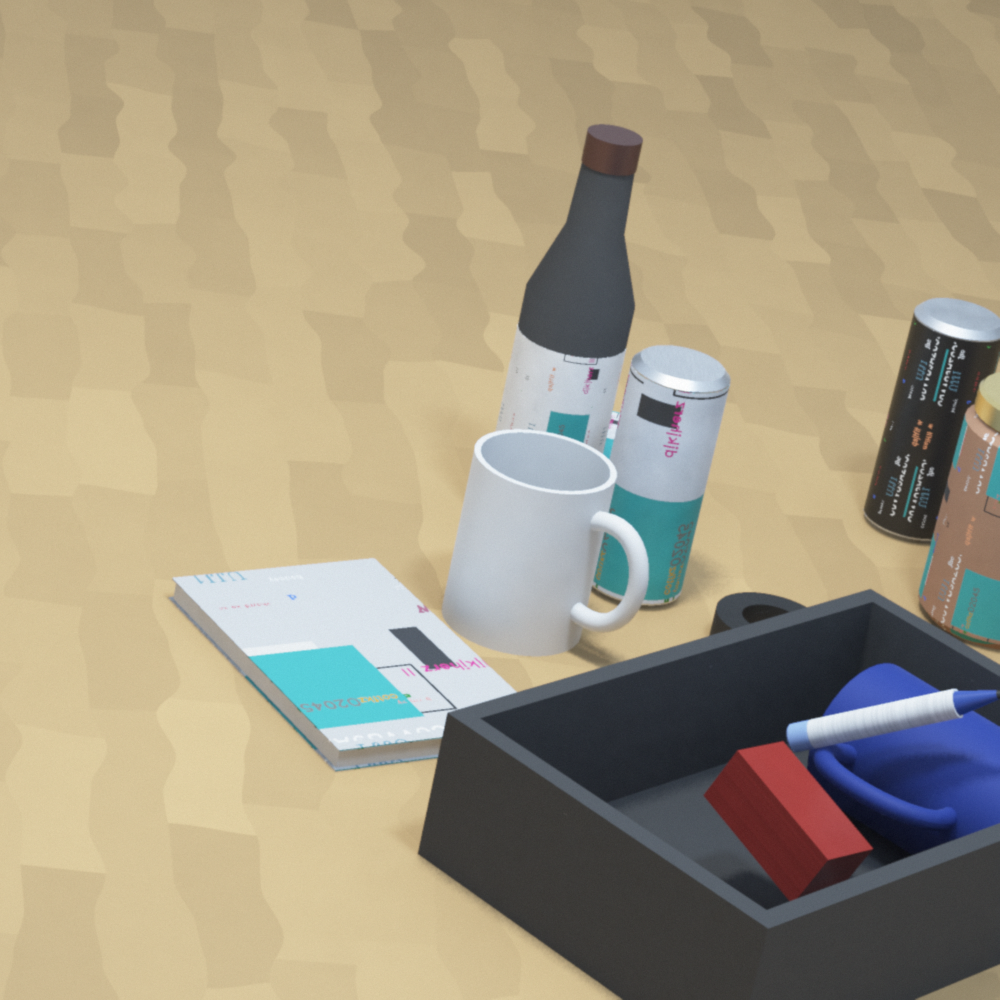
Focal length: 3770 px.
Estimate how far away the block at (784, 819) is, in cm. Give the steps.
True size ~ 7.4 cm
Opposite edges: (733, 757), (837, 882)
Apparent size = sqrt((837 - 733)**2 + (882 - 757)**2) = 163 px
Depth = focal length * true size / apparent size = 3770 * 7.4 / 163 = 171.2 cm
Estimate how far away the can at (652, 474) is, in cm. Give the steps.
True size ~ 5.0 cm
Opposite edges: (614, 466), (705, 487)
Apparent size = sqrt((705 - 614)**2 + (487 - 466)**2) = 93 px
Depth = focal length * true size / apparent size = 3770 * 5.0 / 93 = 202.7 cm
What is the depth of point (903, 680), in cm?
181.8
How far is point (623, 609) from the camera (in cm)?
191.7
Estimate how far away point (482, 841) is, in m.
1.702
